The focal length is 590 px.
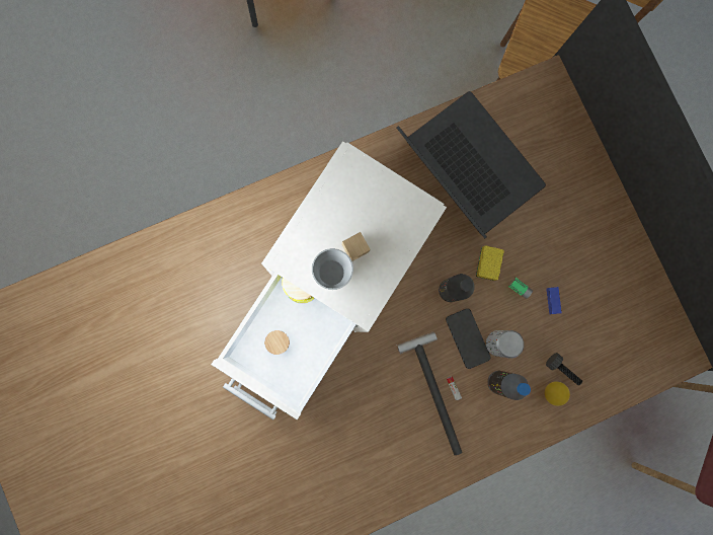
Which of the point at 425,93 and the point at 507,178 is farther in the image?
the point at 425,93

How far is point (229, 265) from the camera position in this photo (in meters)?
1.642

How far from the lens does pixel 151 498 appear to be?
156.1cm

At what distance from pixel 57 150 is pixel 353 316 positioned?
6.349 feet

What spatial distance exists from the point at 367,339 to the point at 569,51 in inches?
40.07

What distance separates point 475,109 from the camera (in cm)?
172.4

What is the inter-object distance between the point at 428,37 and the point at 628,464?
6.804 feet

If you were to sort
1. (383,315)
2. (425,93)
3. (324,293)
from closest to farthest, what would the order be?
1. (324,293)
2. (383,315)
3. (425,93)

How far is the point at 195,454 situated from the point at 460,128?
117.8cm

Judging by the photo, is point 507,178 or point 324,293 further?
point 507,178

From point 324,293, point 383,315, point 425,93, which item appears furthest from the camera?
point 425,93

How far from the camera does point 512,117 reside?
174.1 centimetres

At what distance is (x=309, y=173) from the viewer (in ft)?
5.527

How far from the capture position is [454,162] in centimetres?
170.2

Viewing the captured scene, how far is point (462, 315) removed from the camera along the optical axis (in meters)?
1.658

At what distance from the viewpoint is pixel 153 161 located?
2.548 meters

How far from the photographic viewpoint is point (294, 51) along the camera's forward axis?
2.642 meters

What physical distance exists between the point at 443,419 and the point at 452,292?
361 millimetres

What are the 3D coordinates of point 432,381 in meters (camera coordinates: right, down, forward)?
(0.210, 0.313, 1.615)

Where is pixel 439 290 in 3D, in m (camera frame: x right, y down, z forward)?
(0.234, 0.065, 1.666)

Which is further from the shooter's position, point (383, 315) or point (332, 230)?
point (383, 315)

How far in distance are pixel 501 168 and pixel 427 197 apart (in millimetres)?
546

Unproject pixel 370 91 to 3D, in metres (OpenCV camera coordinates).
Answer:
(0.061, -0.788, 2.643)
